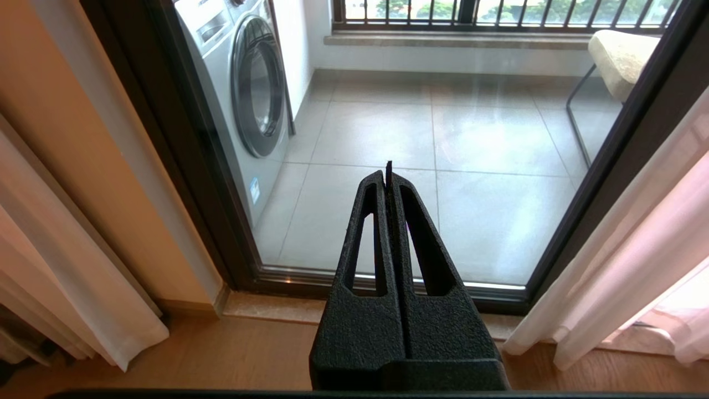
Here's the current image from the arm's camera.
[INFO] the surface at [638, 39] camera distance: 0.540 m
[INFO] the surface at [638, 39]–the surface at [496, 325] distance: 0.705 m
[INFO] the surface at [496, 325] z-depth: 0.947 m
